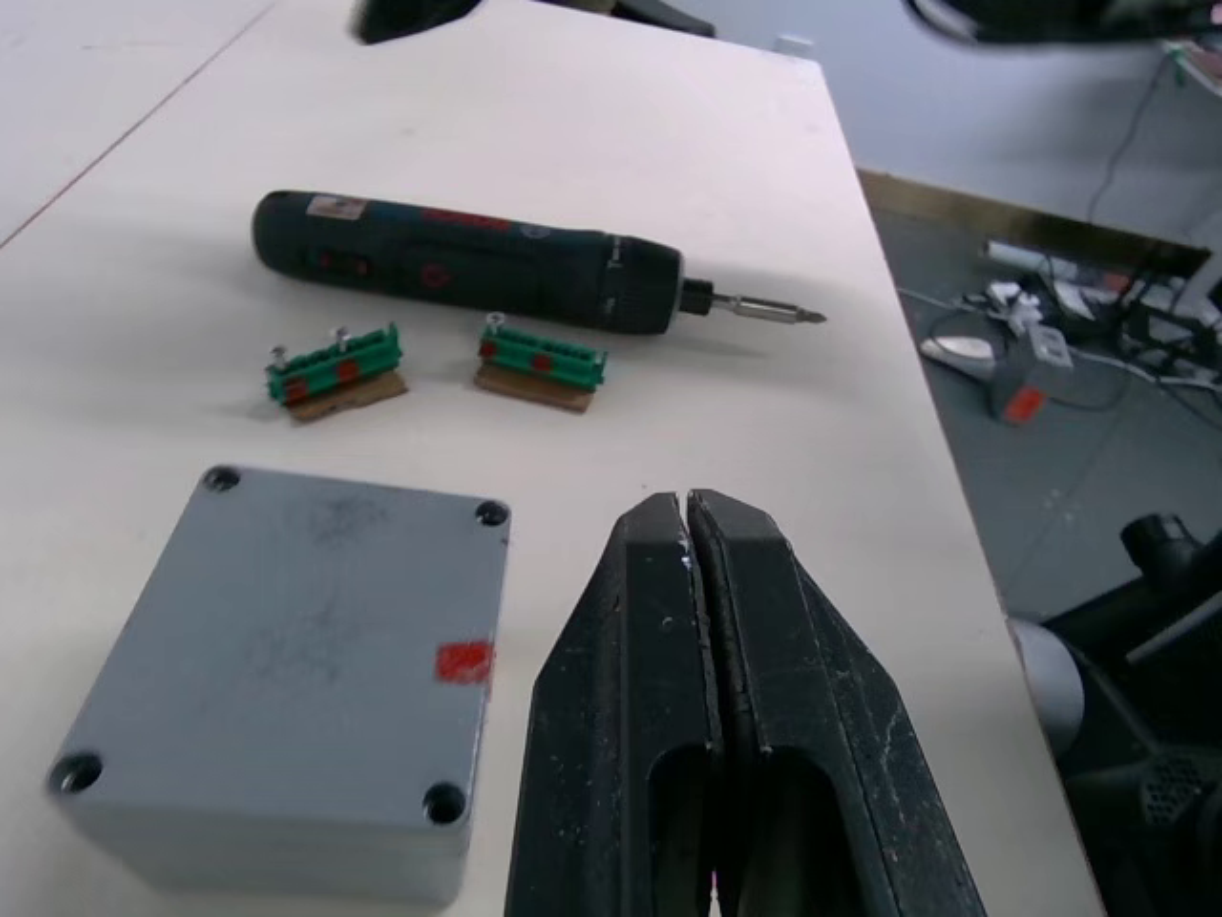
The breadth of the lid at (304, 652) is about 6.8 centimetres.
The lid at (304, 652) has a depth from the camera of 14.5 centimetres.
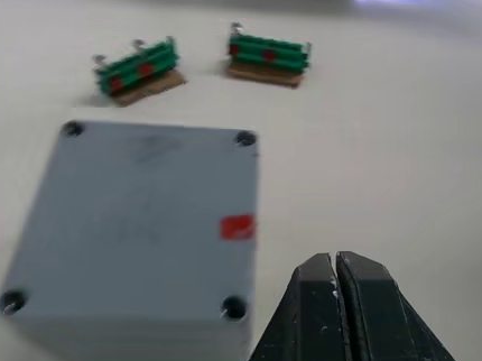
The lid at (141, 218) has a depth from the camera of 13.9 centimetres.
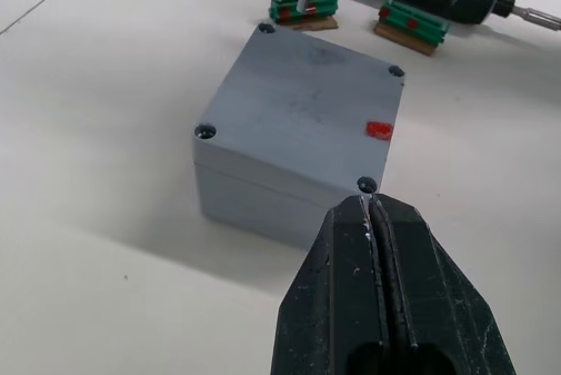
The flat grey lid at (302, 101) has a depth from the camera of 17.2 centimetres.
